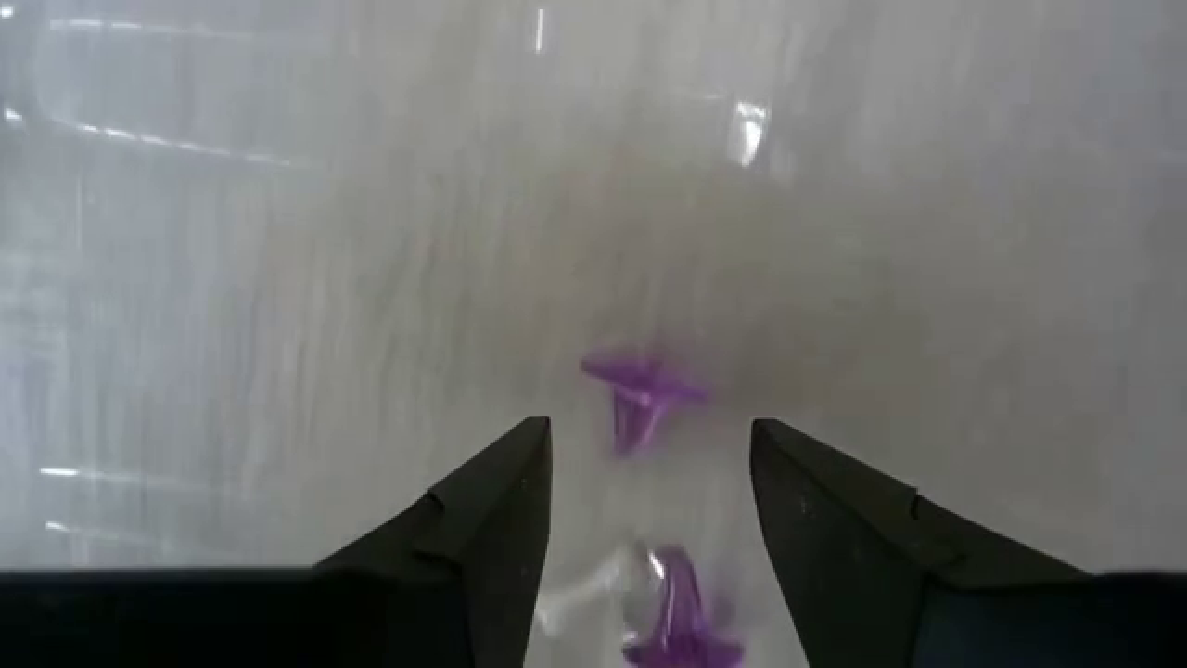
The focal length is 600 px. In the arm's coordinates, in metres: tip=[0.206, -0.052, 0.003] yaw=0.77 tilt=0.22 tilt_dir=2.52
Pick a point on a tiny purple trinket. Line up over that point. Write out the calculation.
Tiny purple trinket: pixel (650, 390)
Spot straight below the gripper: (652, 431)
Gap right in the picture ~ -0.001 m
Gap up in the picture ~ 0.008 m
Picture right, in the arm's axes = (cos(yaw), sin(yaw)) = (cos(0.77), sin(0.77)) = (0.718, 0.696)
Picture up, in the arm's axes = (-sin(yaw), cos(yaw)) = (-0.696, 0.718)
Move = gap right * picture right + gap up * picture up = -0.001 * (0.718, 0.696) + 0.008 * (-0.696, 0.718) = (-0.006, 0.005) m
Goal = tip + move = (0.206, -0.052) + (-0.006, 0.005) = (0.200, -0.047) m
Length of the move = sqrt((-0.006)**2 + 0.005**2) = 0.008 m
Lined up before moving (within 0.02 m)? 0.008 < 0.02, so yes
